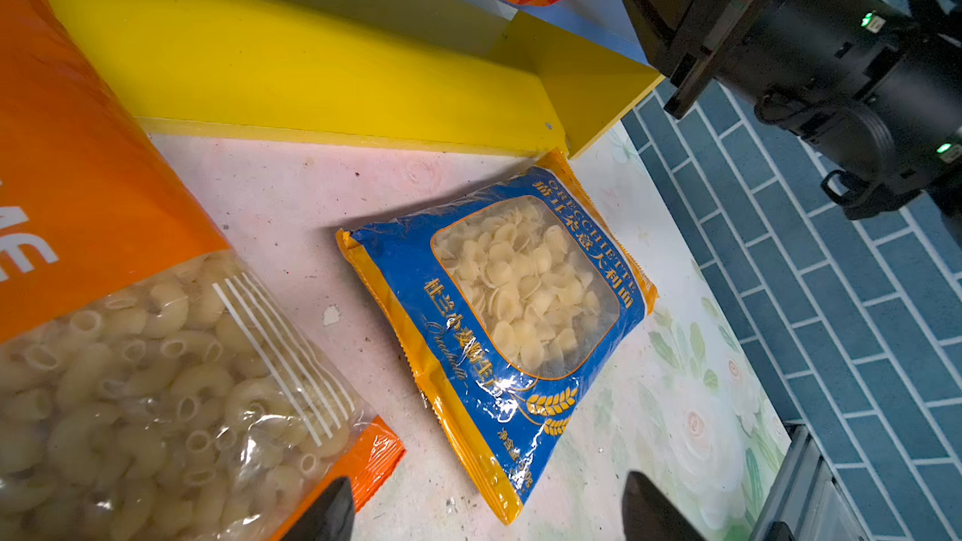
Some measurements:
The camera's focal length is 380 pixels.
Given the blue-yellow bag at [504, 311], is the orange bag at [75, 194] left or right of it in the image? Answer: left
camera-relative depth of the orange bag at [75, 194] versus the blue-yellow bag at [504, 311]: farther or closer? Answer: closer
